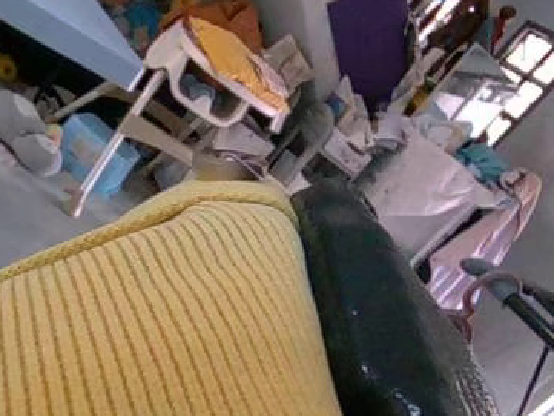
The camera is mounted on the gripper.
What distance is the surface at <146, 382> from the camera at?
Somewhere near 63 millimeters.

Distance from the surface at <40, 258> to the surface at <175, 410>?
Roughly 22 millimeters in a straight line.

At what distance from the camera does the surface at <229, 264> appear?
About 67 millimeters.

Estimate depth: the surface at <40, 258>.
That's 65 millimeters.

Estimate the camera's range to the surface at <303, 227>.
That's 82 millimeters.

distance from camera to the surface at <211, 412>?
It's about 64 millimeters away.

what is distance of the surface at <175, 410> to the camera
About 63 millimeters from the camera.

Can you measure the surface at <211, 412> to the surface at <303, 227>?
Close to 28 millimeters.

